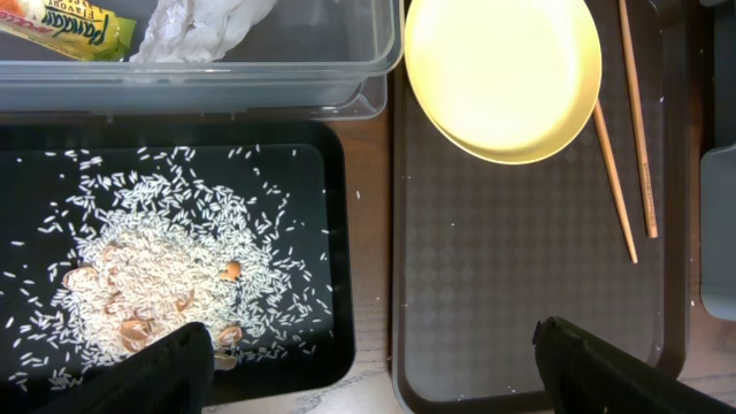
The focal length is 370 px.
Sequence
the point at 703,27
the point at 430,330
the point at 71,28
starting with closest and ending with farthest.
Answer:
the point at 71,28 → the point at 430,330 → the point at 703,27

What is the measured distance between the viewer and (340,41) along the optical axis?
0.302 m

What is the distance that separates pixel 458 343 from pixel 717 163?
1.061 feet

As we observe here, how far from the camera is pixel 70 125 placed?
25.2 centimetres

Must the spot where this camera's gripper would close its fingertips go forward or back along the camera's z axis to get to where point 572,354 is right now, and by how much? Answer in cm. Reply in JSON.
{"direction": "back", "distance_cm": 2.1}

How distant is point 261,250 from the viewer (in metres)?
0.286

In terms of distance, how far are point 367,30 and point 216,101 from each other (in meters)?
0.113

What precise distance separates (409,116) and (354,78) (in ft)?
0.370

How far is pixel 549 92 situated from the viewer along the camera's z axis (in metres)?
0.341

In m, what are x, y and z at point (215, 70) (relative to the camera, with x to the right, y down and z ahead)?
(-0.079, -0.069, 0.188)

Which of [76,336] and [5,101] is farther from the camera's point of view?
[76,336]

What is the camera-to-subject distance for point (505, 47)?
1.092ft

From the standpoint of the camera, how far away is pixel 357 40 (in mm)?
297

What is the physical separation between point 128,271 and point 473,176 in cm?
27.9

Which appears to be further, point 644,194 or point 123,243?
point 644,194

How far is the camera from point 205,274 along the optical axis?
0.904 feet

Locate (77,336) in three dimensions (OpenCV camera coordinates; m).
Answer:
(-0.203, 0.089, 0.255)

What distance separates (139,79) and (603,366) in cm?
22.2

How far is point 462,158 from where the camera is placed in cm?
32.4

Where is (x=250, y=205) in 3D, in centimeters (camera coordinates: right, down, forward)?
(-9.2, -0.2, 28.4)

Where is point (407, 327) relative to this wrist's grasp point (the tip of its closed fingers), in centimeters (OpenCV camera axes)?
(3.2, 6.6, 21.5)

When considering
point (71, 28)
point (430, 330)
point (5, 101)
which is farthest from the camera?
point (430, 330)

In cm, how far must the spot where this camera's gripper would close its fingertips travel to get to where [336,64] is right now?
15.2

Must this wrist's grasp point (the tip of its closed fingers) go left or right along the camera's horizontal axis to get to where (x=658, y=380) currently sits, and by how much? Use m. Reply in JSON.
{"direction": "right", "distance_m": 0.047}

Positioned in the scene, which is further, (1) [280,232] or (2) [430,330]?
(2) [430,330]

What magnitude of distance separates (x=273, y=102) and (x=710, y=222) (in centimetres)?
44.6

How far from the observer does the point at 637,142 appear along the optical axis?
0.363 meters
